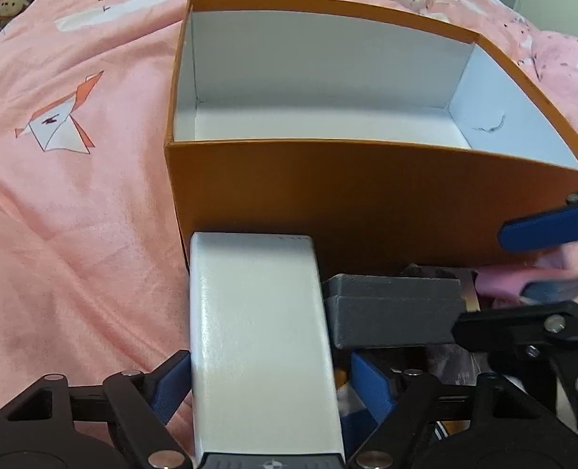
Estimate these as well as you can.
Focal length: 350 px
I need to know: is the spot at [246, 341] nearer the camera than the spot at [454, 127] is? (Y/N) Y.
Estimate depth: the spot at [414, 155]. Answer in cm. 13.3 cm.
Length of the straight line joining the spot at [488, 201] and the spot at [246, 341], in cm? 13.5 cm.
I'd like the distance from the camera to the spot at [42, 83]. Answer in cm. 26.7 cm.
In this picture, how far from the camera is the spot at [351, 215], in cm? 15.7 cm.
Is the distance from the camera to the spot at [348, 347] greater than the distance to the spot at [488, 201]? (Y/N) N.
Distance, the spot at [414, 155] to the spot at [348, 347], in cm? 8.0 cm.
